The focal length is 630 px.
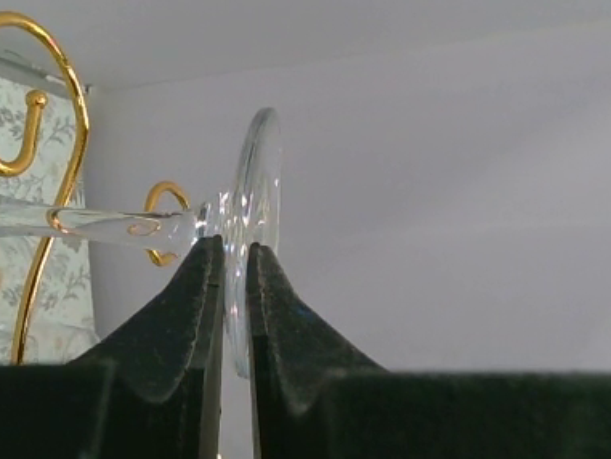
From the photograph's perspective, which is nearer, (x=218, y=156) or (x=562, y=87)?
(x=562, y=87)

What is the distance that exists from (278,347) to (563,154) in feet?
2.534

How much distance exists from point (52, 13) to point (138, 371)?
603 mm

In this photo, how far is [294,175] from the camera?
85.1cm

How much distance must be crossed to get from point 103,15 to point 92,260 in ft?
1.221

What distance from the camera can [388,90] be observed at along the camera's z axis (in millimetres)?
835

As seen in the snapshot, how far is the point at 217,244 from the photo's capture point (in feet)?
0.449

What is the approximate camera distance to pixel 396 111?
2.727ft

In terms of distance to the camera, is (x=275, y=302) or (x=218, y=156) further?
(x=218, y=156)

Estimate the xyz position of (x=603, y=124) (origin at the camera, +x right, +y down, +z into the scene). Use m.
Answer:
(0.355, -0.127, 0.779)

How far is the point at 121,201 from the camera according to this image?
0.893 meters

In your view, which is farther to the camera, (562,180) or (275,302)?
(562,180)

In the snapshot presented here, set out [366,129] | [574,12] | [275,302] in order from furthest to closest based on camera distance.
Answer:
1. [366,129]
2. [574,12]
3. [275,302]

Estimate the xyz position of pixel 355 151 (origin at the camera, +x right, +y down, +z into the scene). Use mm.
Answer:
(64, -104, 838)

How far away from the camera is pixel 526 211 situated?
78.2cm

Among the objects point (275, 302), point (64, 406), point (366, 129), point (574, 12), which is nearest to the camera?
point (64, 406)

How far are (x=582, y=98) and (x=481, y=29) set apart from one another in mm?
147

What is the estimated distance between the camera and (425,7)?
2.248ft

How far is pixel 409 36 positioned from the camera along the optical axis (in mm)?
778

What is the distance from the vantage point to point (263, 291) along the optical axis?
108 mm

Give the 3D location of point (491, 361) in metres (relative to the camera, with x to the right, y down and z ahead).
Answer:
(0.215, 0.153, 0.773)

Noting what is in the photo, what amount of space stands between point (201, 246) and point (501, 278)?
2.280 feet

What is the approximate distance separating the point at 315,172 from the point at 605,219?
0.349 metres
